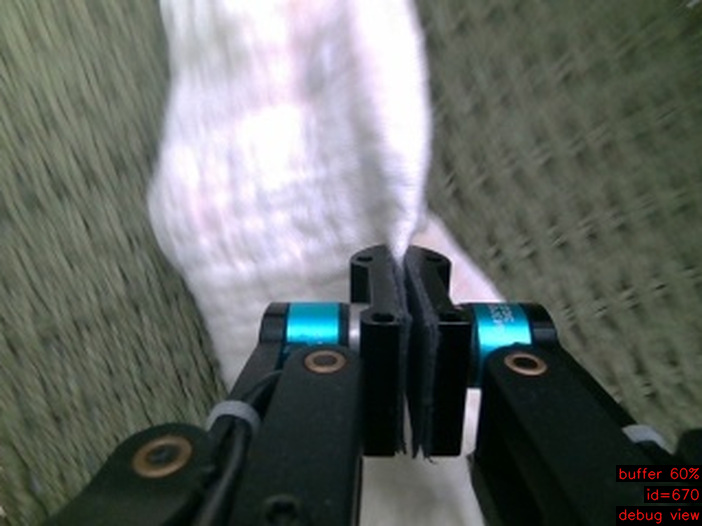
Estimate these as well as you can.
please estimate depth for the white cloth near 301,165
13.2 centimetres
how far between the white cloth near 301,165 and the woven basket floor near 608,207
9.7 centimetres
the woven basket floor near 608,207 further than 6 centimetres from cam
yes
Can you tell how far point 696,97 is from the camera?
14.7 centimetres
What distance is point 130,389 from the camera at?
15.3 centimetres
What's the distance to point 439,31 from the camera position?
14.9 centimetres
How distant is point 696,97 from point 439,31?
8.2 centimetres
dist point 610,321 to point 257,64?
13.3 centimetres
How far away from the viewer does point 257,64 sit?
13.3 centimetres
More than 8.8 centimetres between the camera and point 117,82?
yes
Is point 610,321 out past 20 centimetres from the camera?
no
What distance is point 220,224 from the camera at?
13.3 centimetres
